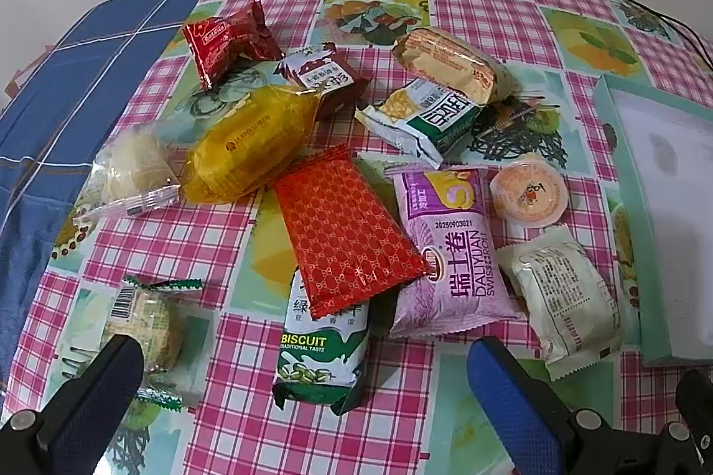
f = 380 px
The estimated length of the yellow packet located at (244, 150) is 0.106 m.
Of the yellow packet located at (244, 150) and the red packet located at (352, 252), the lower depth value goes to the red packet.
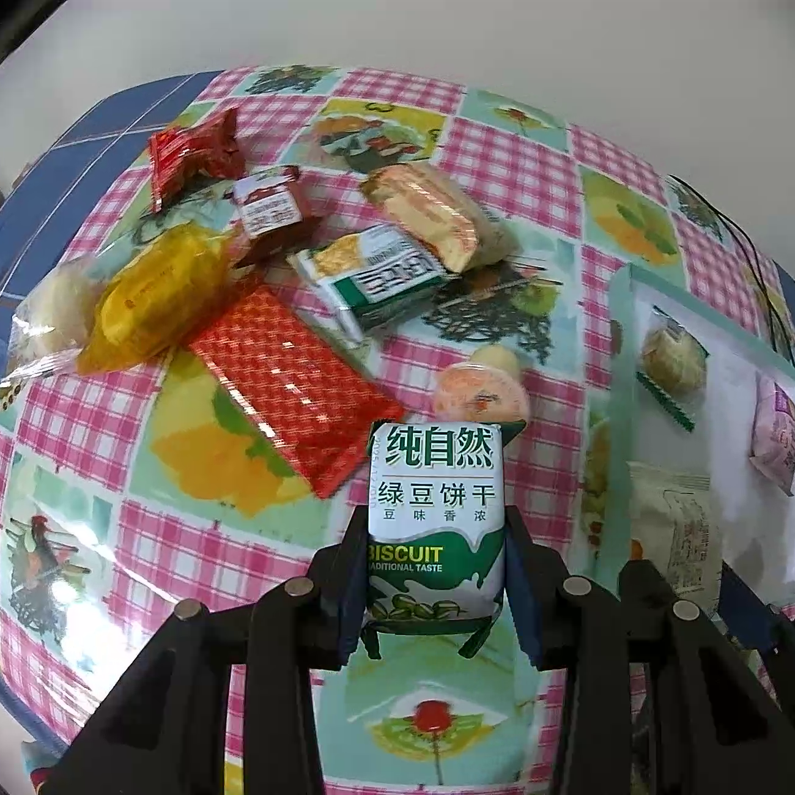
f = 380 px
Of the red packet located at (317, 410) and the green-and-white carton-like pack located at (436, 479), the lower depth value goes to the green-and-white carton-like pack.
